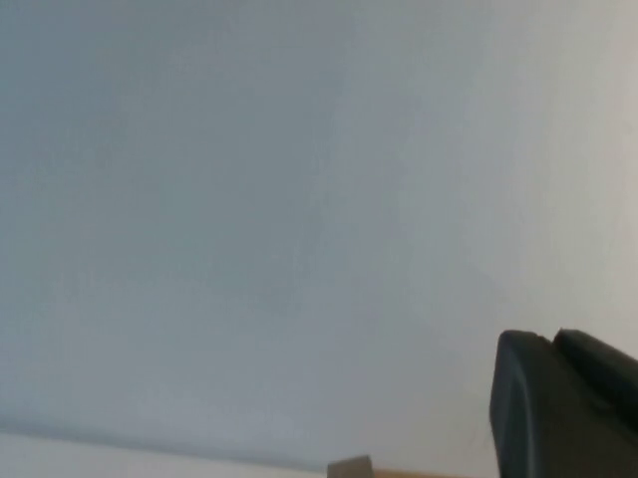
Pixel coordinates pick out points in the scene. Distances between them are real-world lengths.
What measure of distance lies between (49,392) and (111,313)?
0.441 feet

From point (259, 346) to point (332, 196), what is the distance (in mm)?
213

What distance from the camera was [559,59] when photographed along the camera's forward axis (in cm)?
70.1

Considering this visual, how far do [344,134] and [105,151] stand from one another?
270 mm

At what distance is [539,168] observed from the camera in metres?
0.74

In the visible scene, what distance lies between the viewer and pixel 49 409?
2.523 ft

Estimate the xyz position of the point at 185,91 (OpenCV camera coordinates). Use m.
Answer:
(-0.143, -0.178, 0.670)

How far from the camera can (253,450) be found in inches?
32.05

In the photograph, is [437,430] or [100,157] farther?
[437,430]

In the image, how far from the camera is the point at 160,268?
727mm

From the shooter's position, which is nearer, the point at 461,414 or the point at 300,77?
the point at 300,77

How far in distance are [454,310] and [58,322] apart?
491mm

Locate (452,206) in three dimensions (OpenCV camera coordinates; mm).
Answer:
(167, -56, 739)

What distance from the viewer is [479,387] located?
2.691ft

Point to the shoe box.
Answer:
(349, 466)

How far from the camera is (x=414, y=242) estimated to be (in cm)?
74.8

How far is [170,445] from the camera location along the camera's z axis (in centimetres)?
79.9
